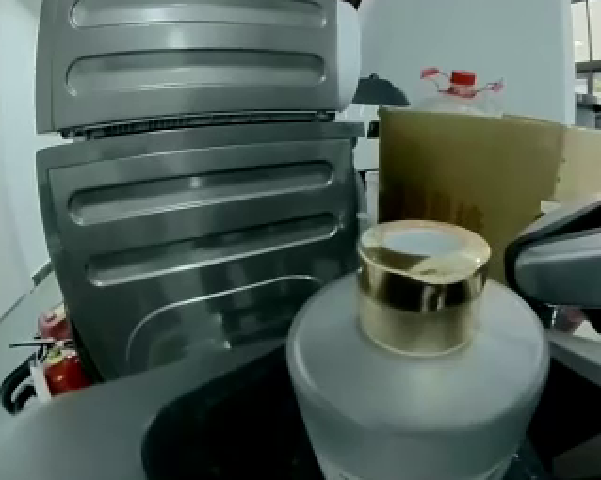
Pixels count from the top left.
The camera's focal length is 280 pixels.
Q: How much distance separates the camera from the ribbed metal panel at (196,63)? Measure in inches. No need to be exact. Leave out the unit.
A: 15
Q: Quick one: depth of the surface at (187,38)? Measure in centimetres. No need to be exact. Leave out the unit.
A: 36
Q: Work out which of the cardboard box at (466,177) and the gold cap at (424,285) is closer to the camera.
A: gold cap
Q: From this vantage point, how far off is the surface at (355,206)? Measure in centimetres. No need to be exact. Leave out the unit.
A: 51
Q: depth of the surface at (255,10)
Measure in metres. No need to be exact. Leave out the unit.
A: 0.37
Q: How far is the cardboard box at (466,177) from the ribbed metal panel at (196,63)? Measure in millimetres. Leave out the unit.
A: 507
